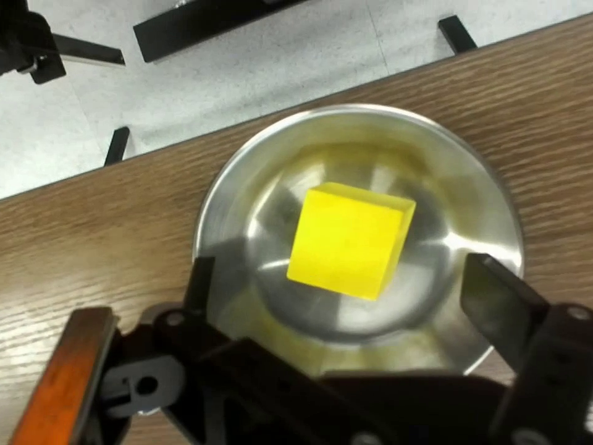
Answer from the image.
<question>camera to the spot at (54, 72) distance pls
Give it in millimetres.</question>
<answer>291 millimetres.</answer>
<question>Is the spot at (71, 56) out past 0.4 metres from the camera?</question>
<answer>No.</answer>
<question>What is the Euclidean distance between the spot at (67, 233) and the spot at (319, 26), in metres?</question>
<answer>0.741 metres.</answer>
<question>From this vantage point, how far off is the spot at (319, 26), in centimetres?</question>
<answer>85.3 centimetres.</answer>
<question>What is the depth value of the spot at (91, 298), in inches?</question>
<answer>9.6 inches.</answer>
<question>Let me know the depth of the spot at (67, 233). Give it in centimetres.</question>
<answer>23.4 centimetres.</answer>
